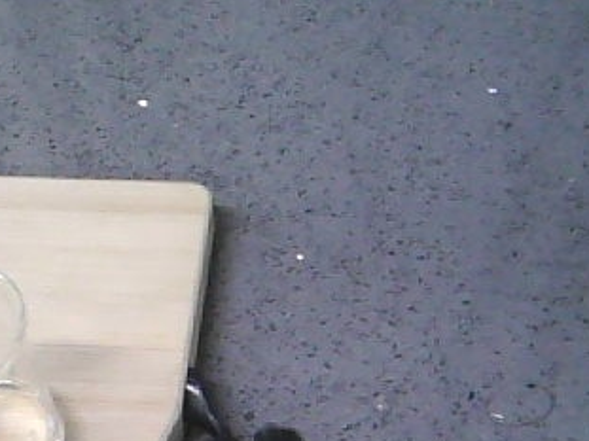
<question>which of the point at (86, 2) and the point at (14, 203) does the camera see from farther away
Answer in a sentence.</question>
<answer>The point at (86, 2), it's more distant.</answer>
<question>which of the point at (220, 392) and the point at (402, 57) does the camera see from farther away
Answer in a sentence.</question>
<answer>The point at (402, 57), it's more distant.</answer>
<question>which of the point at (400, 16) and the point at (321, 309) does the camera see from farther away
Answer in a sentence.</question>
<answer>The point at (400, 16), it's more distant.</answer>
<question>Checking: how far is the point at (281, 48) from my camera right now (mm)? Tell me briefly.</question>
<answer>About 437 mm from the camera.</answer>
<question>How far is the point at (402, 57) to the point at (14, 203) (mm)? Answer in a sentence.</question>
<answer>My estimate is 190 mm.</answer>
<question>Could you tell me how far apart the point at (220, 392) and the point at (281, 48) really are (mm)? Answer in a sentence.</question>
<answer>I get 189 mm.</answer>
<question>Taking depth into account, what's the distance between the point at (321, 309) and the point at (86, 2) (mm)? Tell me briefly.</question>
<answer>Best guess: 222 mm.</answer>
